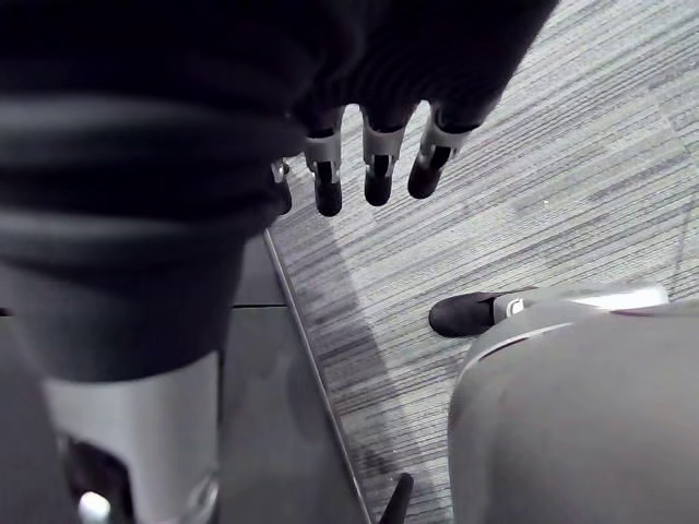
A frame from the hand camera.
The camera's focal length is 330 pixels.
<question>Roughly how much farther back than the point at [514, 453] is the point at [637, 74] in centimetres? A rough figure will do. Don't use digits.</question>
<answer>Forty-three centimetres.</answer>
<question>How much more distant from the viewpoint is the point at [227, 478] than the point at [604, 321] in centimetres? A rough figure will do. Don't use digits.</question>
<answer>Thirteen centimetres.</answer>
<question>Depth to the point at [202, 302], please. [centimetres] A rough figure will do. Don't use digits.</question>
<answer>Seven centimetres.</answer>
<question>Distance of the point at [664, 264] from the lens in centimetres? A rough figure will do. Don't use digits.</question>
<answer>Fifty-one centimetres.</answer>
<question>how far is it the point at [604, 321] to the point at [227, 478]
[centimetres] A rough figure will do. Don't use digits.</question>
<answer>Twenty-eight centimetres.</answer>
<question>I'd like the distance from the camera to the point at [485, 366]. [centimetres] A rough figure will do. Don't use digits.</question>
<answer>Eighteen centimetres.</answer>
